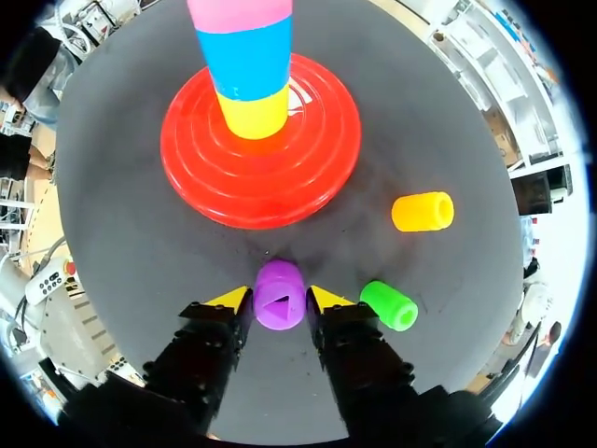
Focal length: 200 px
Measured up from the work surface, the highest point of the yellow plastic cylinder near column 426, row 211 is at 5 centimeters.
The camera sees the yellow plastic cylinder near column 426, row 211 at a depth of 12 centimeters.
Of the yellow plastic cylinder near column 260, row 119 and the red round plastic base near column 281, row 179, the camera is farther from the red round plastic base.
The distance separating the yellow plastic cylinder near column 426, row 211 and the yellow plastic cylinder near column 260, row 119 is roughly 13 centimeters.
